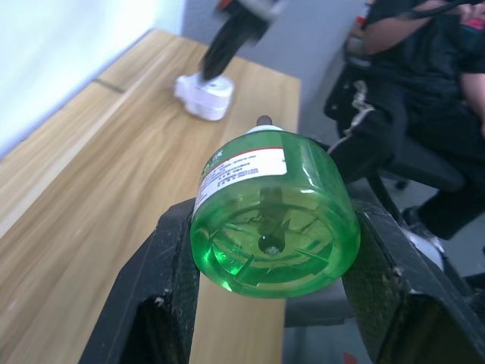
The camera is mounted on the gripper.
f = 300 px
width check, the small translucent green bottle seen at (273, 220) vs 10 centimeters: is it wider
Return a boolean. false
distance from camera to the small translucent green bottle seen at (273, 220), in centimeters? 7.2 centimeters
